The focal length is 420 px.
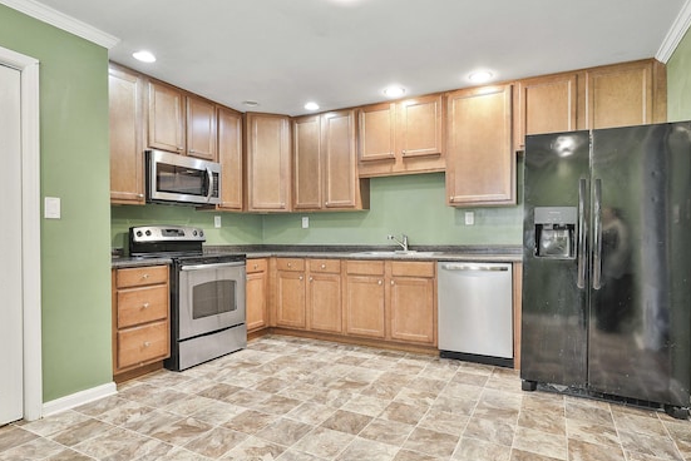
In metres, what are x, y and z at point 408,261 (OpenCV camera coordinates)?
(0.55, 0.27, 3.65)

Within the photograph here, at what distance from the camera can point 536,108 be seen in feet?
11.1

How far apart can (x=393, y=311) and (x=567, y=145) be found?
6.38 feet

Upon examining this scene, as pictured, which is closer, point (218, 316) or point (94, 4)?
point (94, 4)

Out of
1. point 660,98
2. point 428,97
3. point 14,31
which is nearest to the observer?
point 14,31

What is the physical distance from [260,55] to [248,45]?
0.17 m

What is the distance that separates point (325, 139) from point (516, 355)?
9.00 feet

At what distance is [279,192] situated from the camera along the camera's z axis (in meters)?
4.50

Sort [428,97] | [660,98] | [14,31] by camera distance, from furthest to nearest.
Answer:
[428,97]
[660,98]
[14,31]

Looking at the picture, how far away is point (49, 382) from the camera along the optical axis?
8.13ft

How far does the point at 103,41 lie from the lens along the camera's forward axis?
2766 mm

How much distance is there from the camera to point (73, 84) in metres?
2.63

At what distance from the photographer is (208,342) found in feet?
11.5

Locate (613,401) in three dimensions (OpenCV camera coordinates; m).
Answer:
(1.70, 1.08, 2.57)

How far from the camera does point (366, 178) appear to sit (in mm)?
4437

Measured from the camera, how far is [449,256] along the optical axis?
353 cm

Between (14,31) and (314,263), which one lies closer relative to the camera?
(14,31)

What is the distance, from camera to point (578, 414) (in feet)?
7.89

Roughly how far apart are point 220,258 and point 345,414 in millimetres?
1796

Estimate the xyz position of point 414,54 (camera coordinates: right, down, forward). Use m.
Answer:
(0.50, -1.27, 3.01)

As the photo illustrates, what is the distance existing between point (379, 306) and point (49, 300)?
2439 millimetres

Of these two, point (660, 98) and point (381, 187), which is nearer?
point (660, 98)

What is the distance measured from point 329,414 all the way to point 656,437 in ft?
5.75
